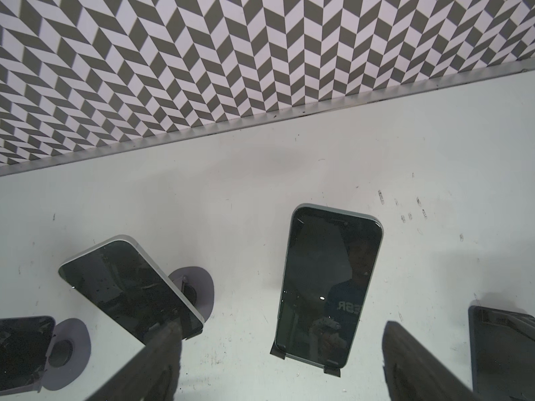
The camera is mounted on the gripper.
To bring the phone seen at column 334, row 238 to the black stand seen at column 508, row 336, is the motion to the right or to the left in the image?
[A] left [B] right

[B]

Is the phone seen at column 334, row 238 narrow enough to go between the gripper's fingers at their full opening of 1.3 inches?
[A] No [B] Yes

[A]

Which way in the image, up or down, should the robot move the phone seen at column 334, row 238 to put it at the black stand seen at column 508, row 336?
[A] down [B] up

[A]

